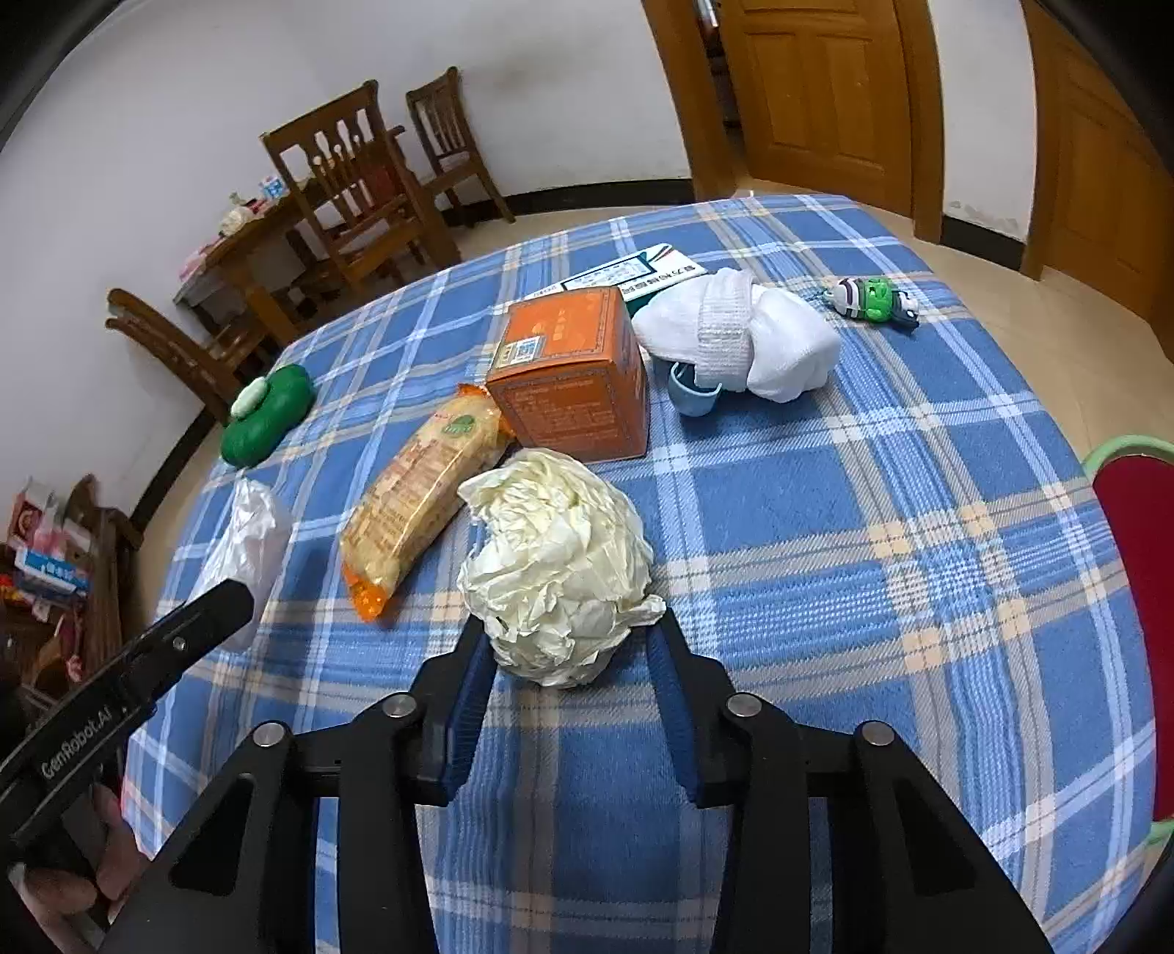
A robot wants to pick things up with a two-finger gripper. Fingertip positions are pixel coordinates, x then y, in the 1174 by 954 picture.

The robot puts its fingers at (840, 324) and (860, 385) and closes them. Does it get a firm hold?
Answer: No

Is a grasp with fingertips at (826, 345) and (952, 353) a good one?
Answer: No

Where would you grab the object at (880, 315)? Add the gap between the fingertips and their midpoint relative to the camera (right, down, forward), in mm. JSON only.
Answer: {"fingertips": [[806, 305], [936, 319]], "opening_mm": 70, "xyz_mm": [141, -91, 168]}

